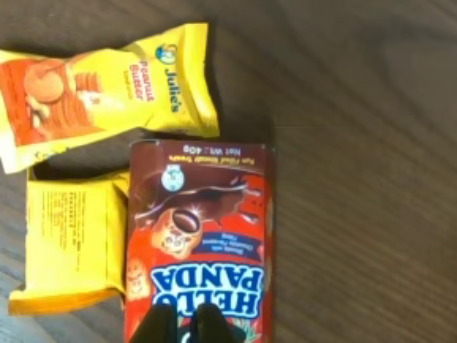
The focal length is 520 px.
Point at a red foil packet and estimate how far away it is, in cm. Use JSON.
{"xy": [200, 196], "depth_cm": 26.2}
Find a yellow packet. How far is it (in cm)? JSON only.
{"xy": [67, 101], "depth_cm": 26.8}
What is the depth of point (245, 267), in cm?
26.4
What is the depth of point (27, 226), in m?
0.266
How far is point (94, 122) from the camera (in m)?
0.269
